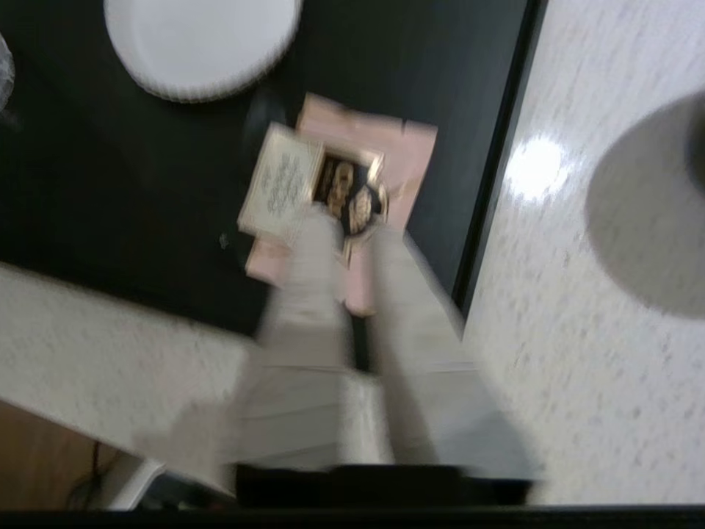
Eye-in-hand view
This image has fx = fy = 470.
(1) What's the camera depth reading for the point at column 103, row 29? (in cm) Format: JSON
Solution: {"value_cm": 23.5}
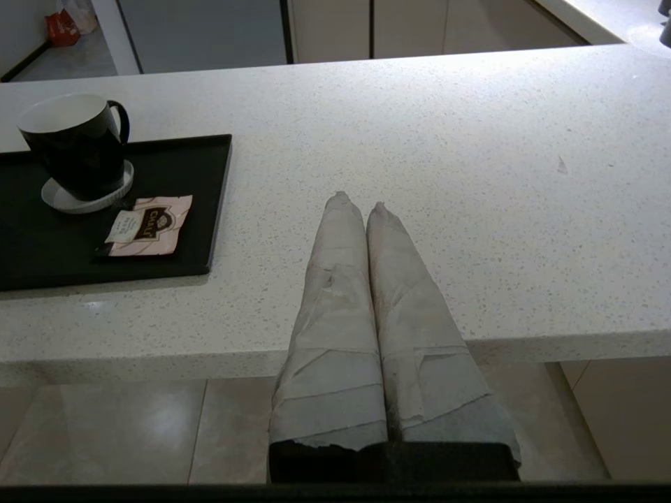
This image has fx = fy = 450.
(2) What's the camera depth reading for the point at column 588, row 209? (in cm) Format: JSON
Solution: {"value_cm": 44.9}
